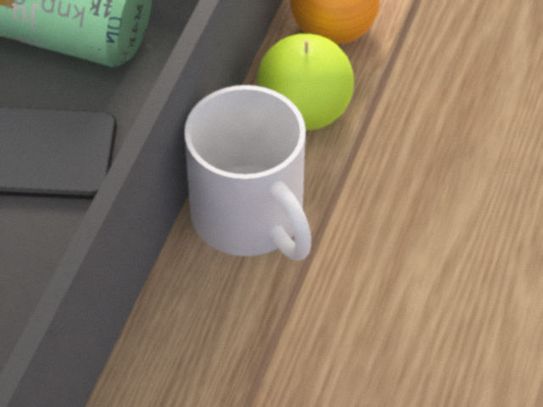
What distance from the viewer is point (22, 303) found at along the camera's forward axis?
3.069ft

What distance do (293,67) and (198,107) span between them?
0.085m

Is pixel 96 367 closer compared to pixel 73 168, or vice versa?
pixel 96 367

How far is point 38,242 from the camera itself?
0.964 metres

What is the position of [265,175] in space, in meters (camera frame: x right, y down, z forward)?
(-0.004, -0.017, 0.897)

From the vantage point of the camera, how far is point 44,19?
3.325 feet

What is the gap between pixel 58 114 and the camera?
3.339ft

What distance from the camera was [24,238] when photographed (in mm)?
965

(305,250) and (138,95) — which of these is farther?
(138,95)

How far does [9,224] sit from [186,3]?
228 millimetres

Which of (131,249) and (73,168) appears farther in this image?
(73,168)

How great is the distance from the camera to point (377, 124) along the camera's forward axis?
6.972ft

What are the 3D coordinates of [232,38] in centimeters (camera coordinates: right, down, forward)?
(-2.6, -11.0, 99.1)

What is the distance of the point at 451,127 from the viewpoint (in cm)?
212.2

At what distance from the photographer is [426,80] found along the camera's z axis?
2176 mm

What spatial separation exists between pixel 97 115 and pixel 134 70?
54 mm

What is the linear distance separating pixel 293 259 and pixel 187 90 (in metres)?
0.124
